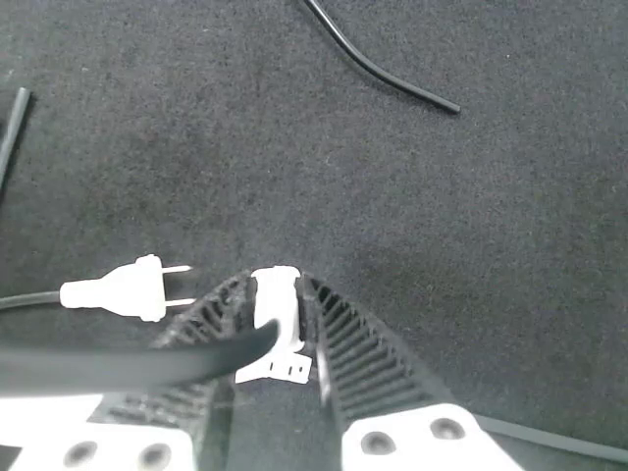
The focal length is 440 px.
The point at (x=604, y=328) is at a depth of 0.18 metres.
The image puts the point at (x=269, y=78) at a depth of 0.19 metres.
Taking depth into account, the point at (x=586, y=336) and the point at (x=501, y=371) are 0.04 metres apart.
